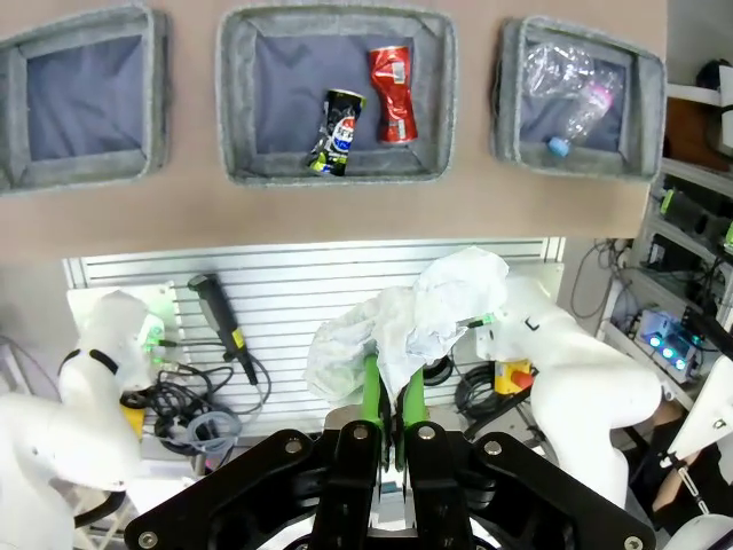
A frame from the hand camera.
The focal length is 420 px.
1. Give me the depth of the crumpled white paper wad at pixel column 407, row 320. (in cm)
Around 13.7 centimeters.
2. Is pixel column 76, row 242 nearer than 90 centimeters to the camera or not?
yep
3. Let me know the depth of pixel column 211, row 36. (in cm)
Depth: 44.8 centimeters.
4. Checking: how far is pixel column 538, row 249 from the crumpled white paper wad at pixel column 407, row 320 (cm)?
Best guess: 78.9 centimeters.
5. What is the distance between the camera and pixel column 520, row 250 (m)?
Pixel column 520, row 250 sits about 0.837 meters away.
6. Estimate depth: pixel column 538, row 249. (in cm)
It's roughly 84.3 centimeters from the lens.
